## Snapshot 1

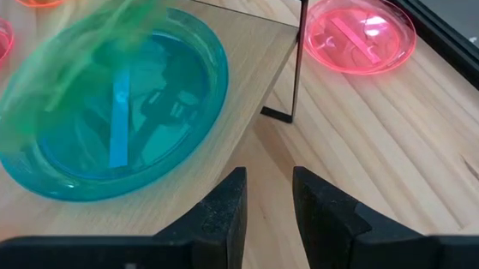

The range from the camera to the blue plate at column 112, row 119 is 19.1 cm.
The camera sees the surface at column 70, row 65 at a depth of 20.8 cm.
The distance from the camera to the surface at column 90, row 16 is 22.6 cm.
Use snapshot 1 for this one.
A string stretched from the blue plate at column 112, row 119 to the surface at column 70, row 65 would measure 5.9 cm.
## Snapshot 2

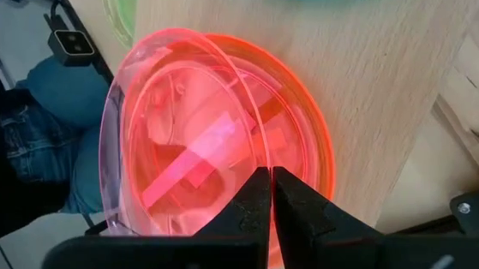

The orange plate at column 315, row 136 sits 15.4 cm from the camera.
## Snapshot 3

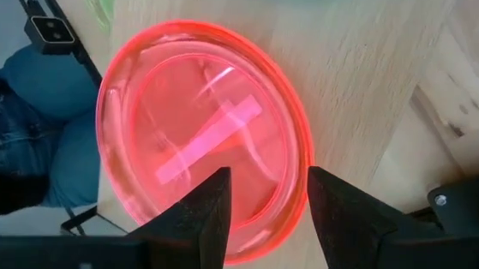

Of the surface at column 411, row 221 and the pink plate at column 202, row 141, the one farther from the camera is the pink plate at column 202, row 141.
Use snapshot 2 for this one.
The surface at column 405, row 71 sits 13.3 cm from the camera.
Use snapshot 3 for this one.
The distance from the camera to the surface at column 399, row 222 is 6.2 cm.
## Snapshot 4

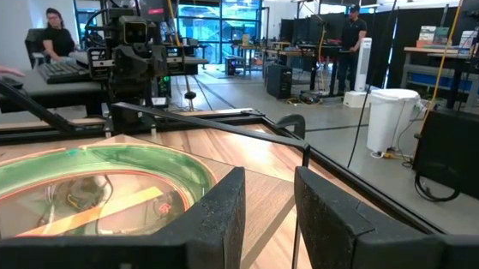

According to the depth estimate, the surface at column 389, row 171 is 242.4 cm from the camera.
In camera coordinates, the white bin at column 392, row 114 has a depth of 271.4 cm.
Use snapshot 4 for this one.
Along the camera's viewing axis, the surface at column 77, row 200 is 16.5 cm out.
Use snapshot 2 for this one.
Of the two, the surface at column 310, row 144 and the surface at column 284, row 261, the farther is the surface at column 310, row 144.
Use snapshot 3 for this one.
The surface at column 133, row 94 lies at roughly 19.2 cm from the camera.
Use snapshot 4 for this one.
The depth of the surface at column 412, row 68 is 443.9 cm.
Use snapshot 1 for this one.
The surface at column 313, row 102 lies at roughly 35.3 cm from the camera.
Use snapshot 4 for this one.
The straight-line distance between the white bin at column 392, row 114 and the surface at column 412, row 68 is 233.6 cm.
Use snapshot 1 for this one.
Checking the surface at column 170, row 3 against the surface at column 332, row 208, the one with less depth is the surface at column 332, row 208.
